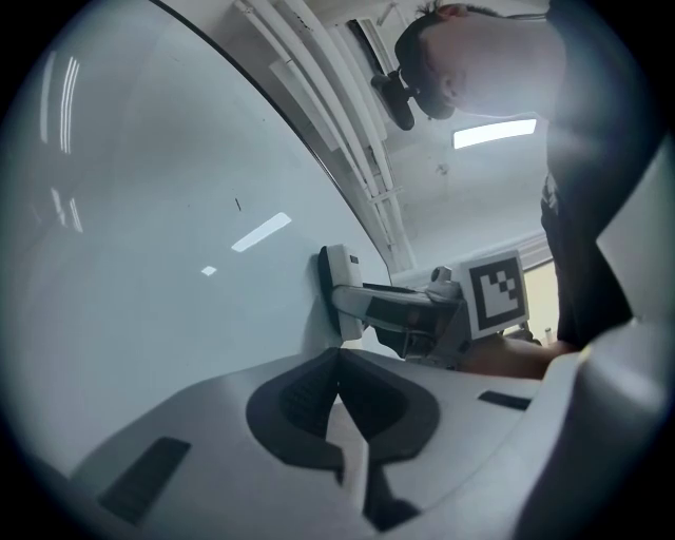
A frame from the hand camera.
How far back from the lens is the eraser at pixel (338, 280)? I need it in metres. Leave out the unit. 0.164
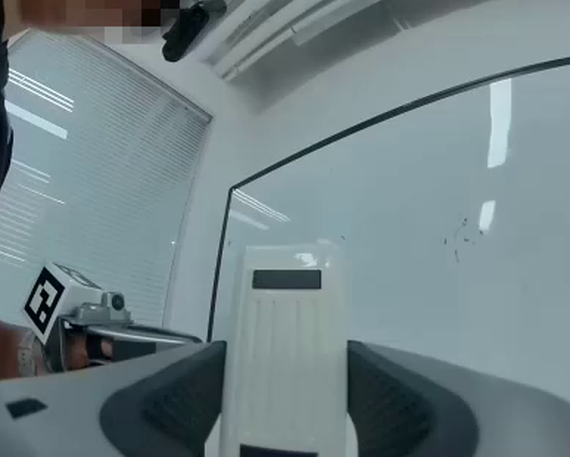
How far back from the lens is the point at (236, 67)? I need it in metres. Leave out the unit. 1.239
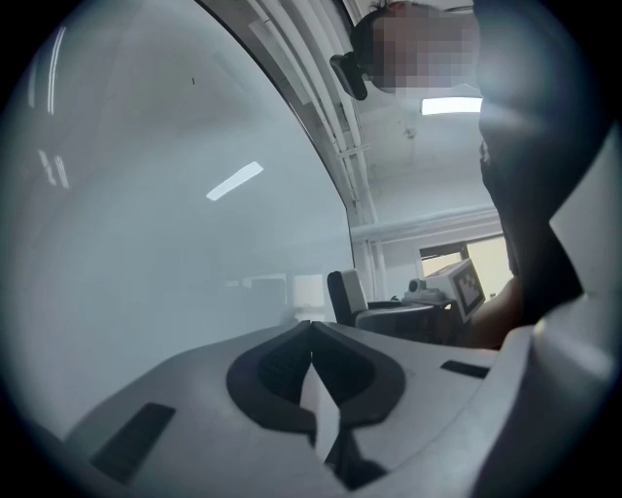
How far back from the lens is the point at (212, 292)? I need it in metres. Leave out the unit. 0.091
